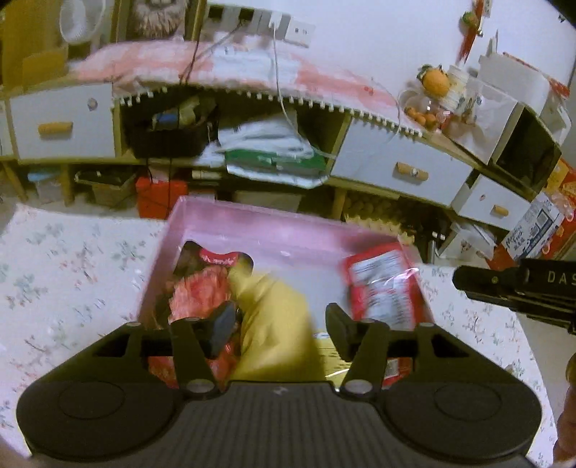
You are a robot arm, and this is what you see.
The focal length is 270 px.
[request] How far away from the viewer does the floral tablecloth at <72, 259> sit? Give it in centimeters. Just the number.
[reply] 21.1
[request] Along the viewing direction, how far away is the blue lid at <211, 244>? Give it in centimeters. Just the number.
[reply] not in frame
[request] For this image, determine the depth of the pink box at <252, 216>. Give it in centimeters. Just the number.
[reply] 27.4
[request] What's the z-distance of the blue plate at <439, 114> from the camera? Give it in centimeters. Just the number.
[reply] not in frame
